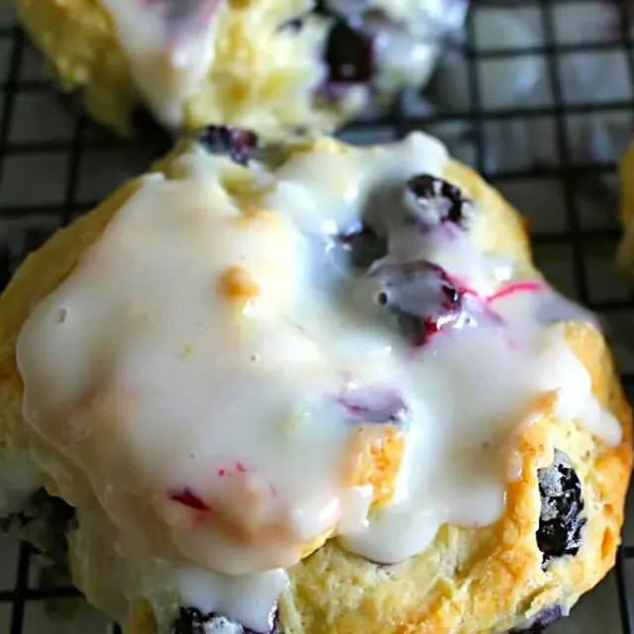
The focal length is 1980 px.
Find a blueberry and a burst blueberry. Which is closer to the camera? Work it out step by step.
Blueberry: at (559, 510), depth ≈ 21.9 cm
Burst blueberry: at (229, 143), depth ≈ 24.2 cm
Depths: 21.9 < 24.2
Answer: blueberry
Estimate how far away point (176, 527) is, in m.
0.207
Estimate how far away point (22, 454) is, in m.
0.219
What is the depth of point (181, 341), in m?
0.213
